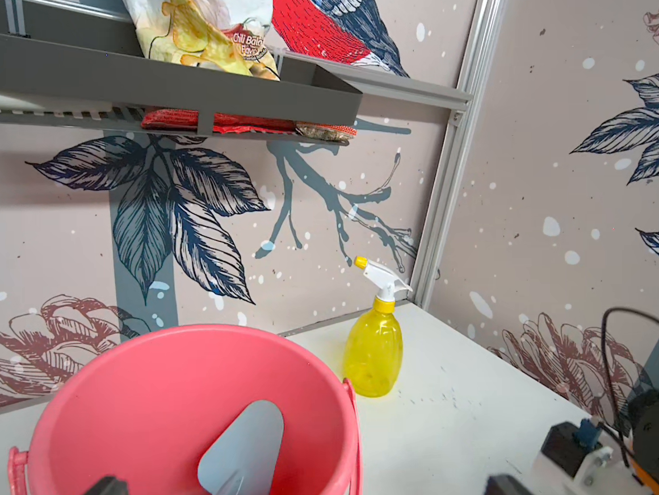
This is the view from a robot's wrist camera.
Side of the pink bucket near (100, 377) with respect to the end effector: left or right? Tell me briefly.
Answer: From the hand's current position, the pink bucket near (100, 377) is to the left.
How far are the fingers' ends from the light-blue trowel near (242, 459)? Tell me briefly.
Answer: Distance from the claw tips to the light-blue trowel near (242, 459) is estimated at 0.287 m.
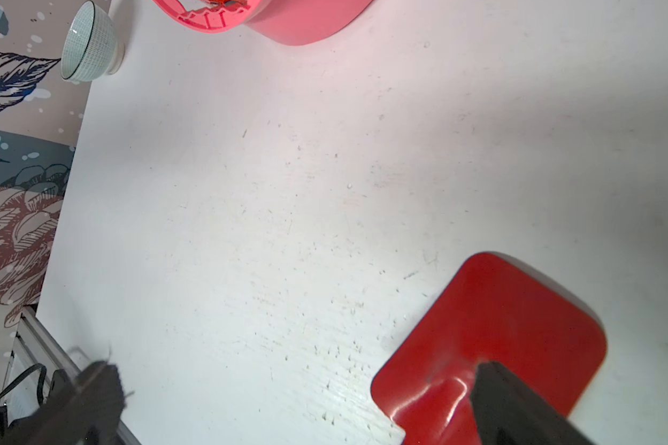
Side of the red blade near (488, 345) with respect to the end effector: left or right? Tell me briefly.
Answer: From the hand's current position, the red blade near (488, 345) is to the right.
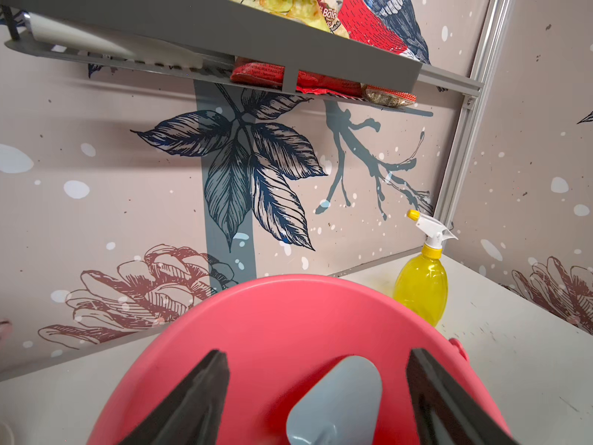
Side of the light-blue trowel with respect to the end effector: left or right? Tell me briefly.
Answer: From the hand's current position, the light-blue trowel is to the right.
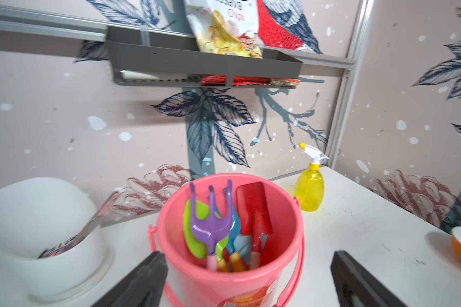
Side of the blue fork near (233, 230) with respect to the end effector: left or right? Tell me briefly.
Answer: From the hand's current position, the blue fork near (233, 230) is to the left.
